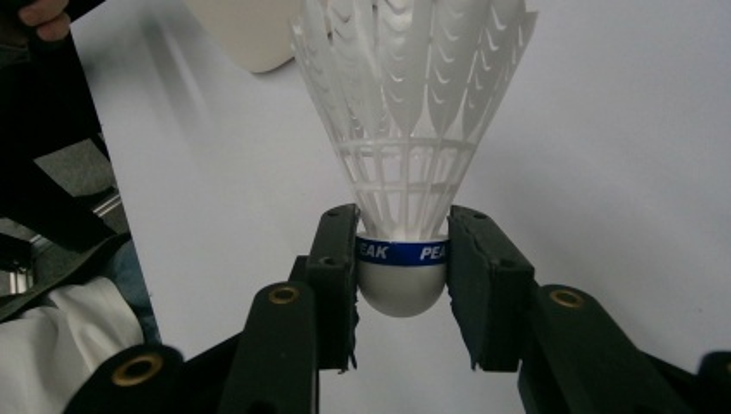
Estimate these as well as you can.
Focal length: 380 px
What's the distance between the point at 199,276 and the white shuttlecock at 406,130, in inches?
9.3
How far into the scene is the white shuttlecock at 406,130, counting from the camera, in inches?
2.8
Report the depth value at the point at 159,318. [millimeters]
258
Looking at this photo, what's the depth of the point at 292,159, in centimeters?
27.9
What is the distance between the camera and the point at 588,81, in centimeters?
23.7
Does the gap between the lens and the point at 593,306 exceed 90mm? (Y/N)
N
